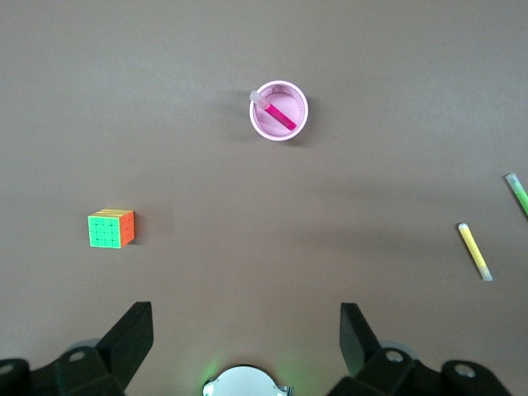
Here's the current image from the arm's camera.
1. Along the gripper's forward direction, how far do the fingertips have left to the pink marker (m)? Just the number.
0.332
